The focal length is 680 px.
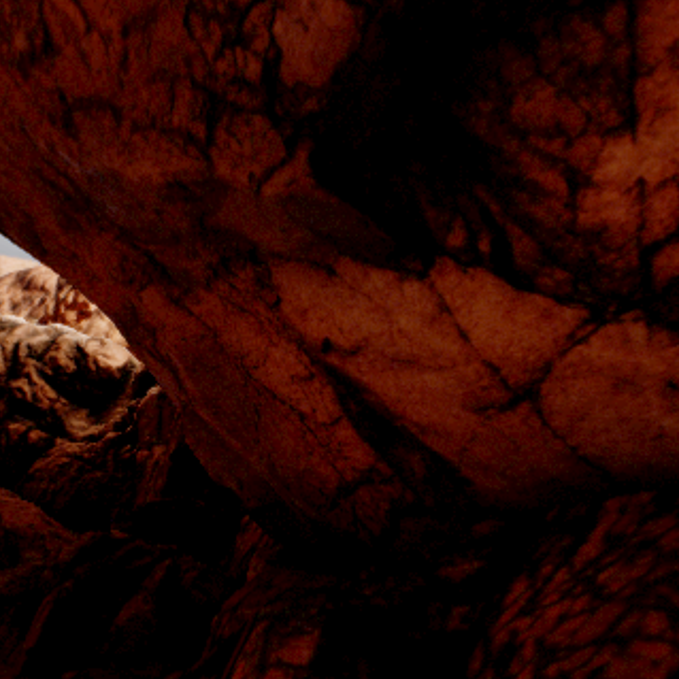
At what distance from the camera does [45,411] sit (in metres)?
36.7

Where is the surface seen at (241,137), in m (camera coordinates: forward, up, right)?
(6.24, 1.83, -0.93)

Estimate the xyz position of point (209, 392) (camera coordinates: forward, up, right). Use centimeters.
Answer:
(1034, -84, -205)

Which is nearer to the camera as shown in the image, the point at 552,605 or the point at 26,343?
the point at 552,605

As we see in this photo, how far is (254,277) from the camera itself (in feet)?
26.3

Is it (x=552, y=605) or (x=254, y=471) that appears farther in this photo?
(x=254, y=471)

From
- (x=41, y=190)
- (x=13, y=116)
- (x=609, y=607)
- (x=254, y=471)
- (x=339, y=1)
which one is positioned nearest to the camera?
(x=609, y=607)

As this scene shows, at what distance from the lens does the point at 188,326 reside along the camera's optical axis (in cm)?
932

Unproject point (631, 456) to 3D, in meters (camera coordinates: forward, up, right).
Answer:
(6.55, -1.10, 2.63)

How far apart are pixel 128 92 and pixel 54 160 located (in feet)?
5.45

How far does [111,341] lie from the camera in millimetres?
41104

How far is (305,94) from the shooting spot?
576 centimetres

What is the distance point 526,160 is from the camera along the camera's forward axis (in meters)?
5.53

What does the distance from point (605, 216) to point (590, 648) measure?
3076mm

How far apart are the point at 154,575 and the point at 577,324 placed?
51.4ft

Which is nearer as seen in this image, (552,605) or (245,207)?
(552,605)

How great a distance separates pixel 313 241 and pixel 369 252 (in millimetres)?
589

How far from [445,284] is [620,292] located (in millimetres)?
1509

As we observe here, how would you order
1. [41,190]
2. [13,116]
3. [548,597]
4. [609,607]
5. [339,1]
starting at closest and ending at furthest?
[609,607]
[339,1]
[548,597]
[13,116]
[41,190]

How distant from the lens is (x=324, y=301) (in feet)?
24.8

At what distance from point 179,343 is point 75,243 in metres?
2.02

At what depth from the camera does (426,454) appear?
27.4 ft

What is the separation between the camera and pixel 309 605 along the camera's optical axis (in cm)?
615
